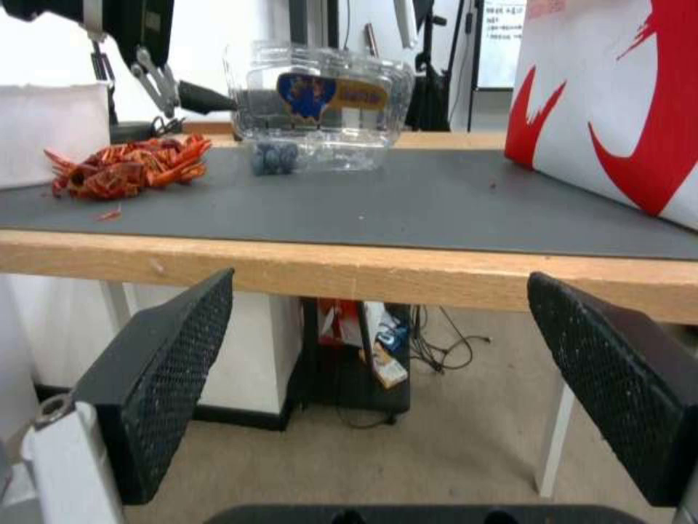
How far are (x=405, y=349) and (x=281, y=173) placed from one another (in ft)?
3.318

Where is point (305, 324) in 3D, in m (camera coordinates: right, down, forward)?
(-0.171, 0.159, 1.293)

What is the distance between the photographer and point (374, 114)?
440mm

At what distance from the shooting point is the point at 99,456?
63 mm

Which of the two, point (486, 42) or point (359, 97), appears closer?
point (359, 97)

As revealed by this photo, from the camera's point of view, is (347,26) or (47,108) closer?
(47,108)

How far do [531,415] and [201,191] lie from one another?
1.258 metres

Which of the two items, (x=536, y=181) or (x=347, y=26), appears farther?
(x=347, y=26)

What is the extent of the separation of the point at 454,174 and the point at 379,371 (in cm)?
88.9

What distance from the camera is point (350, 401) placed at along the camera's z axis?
1.216 metres

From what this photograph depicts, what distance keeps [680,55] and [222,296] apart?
1.197ft

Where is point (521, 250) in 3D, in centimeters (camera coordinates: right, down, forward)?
(12.5, -0.9, 25.7)

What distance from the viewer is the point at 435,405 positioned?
1286 millimetres

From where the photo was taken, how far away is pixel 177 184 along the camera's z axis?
1.408 feet

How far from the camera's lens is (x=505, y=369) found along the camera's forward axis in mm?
1440

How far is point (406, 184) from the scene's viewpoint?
0.421 meters

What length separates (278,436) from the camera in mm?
1190

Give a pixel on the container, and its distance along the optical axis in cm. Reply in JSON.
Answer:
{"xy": [319, 110], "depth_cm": 42.7}
